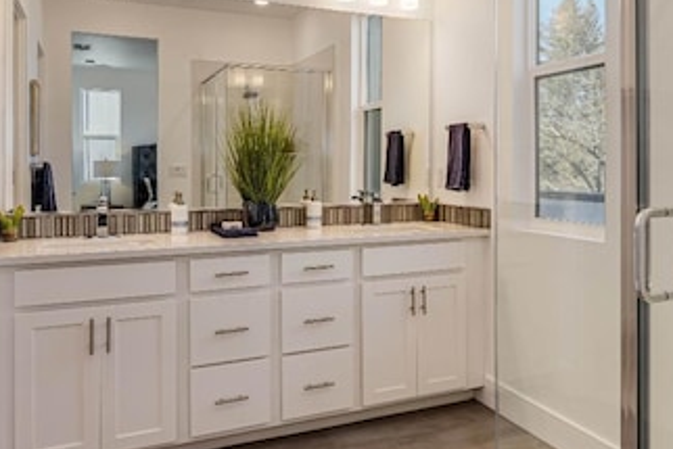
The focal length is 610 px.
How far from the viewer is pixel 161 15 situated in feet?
9.60

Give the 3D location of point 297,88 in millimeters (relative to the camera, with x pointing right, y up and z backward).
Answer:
(-196, 720, -3159)

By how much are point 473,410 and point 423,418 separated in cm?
27

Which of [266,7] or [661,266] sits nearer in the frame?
[661,266]

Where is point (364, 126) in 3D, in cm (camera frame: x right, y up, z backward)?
(16, 55, -333)

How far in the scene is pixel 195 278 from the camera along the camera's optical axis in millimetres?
2535

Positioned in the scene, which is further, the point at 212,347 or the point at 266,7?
the point at 266,7

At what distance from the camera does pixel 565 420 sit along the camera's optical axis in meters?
2.28

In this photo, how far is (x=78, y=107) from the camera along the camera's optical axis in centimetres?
285

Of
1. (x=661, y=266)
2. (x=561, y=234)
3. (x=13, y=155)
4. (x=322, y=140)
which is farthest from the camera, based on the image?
(x=322, y=140)

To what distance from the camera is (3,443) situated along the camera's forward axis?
2339 millimetres

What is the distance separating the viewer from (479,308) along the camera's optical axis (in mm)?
3079

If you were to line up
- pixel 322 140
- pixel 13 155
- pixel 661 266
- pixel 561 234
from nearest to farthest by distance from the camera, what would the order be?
pixel 661 266 → pixel 561 234 → pixel 13 155 → pixel 322 140

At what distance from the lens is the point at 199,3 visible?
295cm

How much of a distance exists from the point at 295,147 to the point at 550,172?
1.35 metres

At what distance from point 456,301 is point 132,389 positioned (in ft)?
4.93

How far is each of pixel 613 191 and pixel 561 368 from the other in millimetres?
753

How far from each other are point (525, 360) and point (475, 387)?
2.52 ft

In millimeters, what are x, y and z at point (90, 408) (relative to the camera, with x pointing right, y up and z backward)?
(-902, -670, -2419)

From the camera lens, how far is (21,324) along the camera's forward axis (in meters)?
2.32

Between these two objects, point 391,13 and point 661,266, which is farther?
point 391,13

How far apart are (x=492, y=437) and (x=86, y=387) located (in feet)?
5.62

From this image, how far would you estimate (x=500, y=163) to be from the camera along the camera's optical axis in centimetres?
277
